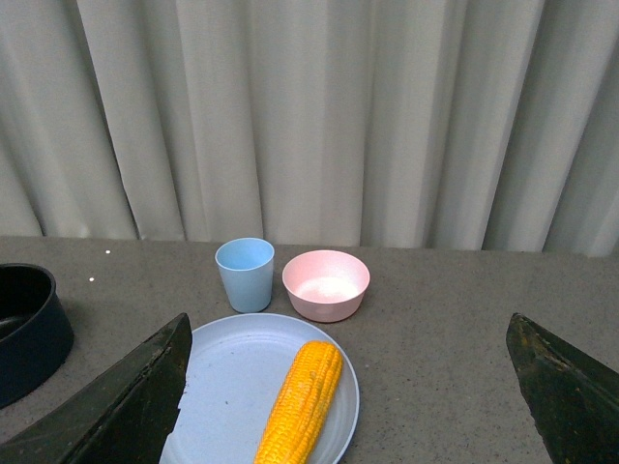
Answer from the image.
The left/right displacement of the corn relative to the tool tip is 1.4 centimetres to the left.
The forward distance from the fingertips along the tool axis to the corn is 15.5 centimetres.
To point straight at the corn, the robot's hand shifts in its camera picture down.
